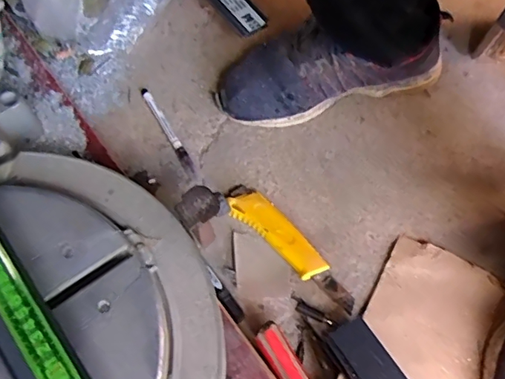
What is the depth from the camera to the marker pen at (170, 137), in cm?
58.3
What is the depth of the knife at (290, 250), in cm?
52.2
